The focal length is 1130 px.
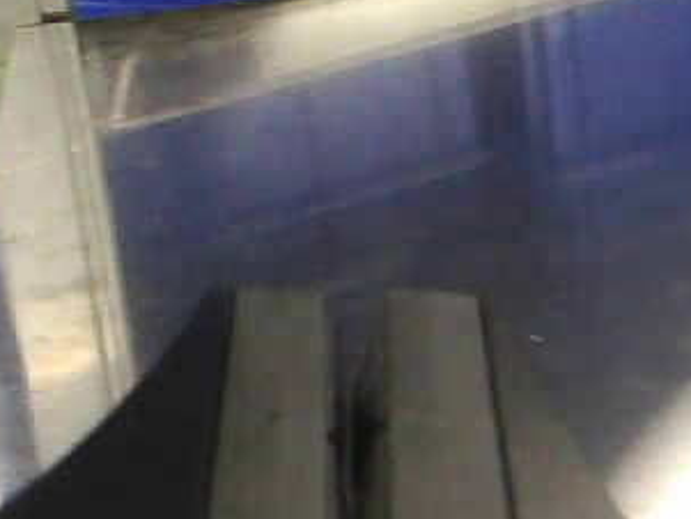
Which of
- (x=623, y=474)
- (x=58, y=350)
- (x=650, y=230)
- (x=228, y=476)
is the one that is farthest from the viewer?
(x=650, y=230)

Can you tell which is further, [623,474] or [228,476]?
[623,474]

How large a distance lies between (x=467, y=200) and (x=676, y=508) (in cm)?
15.1

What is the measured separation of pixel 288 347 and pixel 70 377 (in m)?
0.245

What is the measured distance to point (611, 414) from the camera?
0.316 meters

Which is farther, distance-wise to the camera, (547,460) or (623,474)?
(623,474)

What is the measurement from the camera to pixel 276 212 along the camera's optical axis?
411mm

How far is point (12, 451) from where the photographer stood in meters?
0.307

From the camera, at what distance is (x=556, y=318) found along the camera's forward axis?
0.353 meters

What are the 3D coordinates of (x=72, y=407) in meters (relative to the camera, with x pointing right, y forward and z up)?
(-0.076, 0.322, -0.041)

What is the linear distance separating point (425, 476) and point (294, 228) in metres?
0.318

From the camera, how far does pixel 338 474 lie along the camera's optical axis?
87 mm

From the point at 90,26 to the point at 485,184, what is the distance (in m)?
0.268

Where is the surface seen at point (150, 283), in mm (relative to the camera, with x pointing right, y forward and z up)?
(-64, 374, -8)

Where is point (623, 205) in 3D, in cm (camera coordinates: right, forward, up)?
(9.8, 40.5, 1.9)

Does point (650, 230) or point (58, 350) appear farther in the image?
point (650, 230)

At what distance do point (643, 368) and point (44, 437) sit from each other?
6.58 inches

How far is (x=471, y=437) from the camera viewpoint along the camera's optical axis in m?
0.090

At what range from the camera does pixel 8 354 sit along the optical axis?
0.343m

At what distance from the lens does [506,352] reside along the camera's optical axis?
4.08 inches

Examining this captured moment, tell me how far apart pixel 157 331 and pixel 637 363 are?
142 millimetres

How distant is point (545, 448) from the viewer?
0.295 ft

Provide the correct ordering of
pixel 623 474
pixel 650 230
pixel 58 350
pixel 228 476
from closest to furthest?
pixel 228 476 < pixel 623 474 < pixel 58 350 < pixel 650 230
